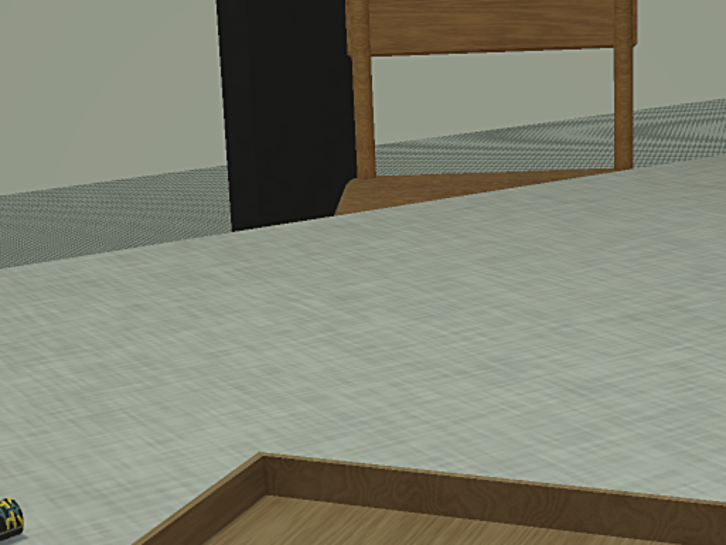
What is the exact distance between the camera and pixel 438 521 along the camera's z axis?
56.0 cm

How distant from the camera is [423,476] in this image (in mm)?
564

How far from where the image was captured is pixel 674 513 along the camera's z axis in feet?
1.735

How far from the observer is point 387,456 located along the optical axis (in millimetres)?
637

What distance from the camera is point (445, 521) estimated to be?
0.560m

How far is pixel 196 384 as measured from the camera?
2.446 ft

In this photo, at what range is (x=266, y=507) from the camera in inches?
22.89

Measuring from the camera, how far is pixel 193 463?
64.0 centimetres
